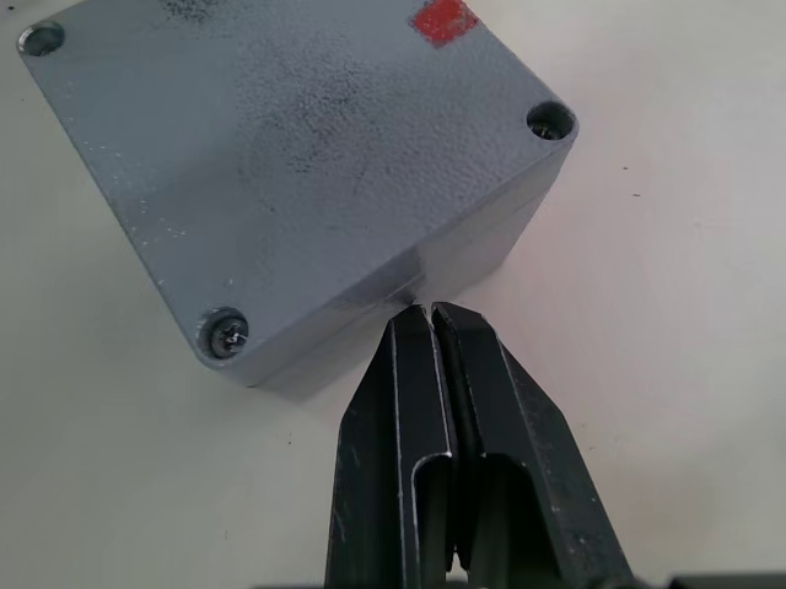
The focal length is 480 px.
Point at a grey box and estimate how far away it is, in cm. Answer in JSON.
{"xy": [312, 166], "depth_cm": 8.6}
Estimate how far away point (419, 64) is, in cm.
9.2
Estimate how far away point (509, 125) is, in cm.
8.6
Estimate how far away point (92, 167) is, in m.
0.09
